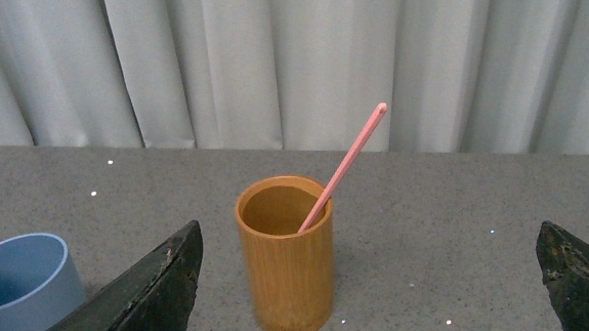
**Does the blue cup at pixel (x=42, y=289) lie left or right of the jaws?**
left

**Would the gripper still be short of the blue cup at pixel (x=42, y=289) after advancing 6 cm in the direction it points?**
yes

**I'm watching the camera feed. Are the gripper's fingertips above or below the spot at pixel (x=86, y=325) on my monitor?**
above

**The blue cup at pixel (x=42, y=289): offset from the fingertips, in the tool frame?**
21.9 cm left, 17.4 cm down, 12.6 cm forward

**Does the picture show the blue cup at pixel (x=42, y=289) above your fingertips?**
no

